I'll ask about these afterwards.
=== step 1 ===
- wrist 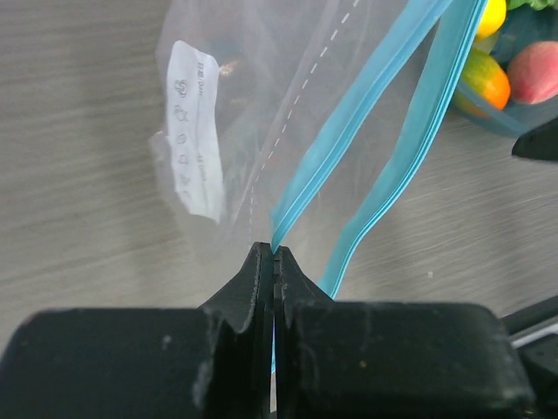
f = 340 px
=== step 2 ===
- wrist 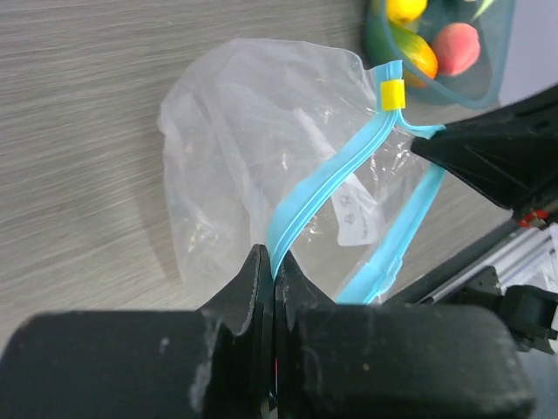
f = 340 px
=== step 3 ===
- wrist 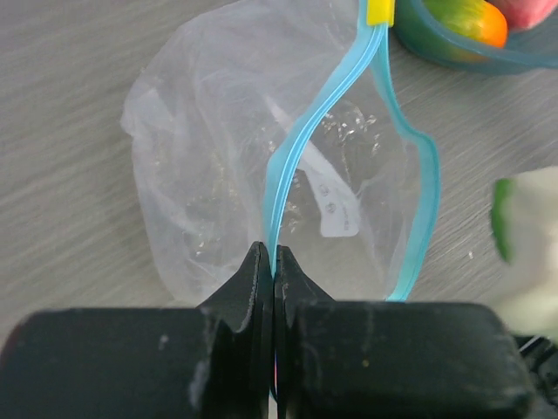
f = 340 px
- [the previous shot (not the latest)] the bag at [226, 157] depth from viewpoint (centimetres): 35.0
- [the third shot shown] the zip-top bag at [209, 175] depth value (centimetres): 34.3
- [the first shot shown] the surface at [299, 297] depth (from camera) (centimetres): 9.1
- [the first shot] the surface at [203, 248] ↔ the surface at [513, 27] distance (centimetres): 52.1
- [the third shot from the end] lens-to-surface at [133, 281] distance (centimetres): 36.1
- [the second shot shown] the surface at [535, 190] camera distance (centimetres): 21.1
